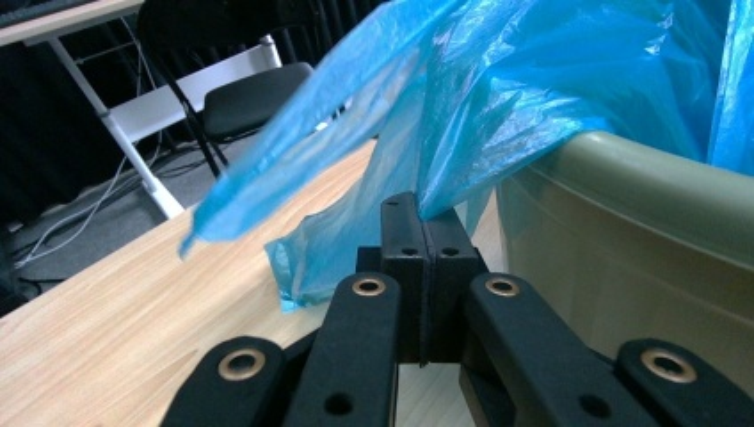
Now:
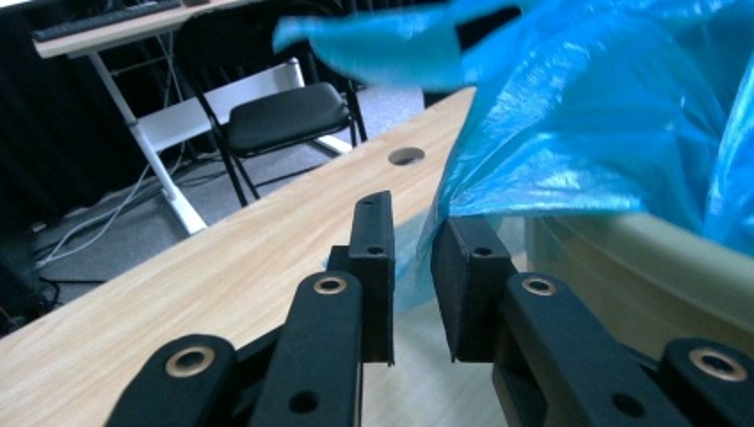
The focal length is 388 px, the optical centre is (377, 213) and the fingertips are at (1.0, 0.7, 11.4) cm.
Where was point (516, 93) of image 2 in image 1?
[470, 30]
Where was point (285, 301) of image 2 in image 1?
[258, 286]
